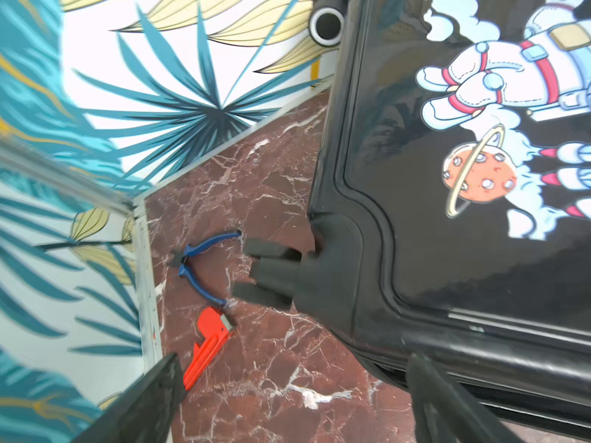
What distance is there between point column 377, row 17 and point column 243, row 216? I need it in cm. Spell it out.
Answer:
Thirty-four centimetres
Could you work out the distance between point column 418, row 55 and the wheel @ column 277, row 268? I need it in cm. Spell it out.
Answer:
Nineteen centimetres
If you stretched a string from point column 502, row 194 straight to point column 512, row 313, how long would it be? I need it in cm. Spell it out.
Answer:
Six centimetres
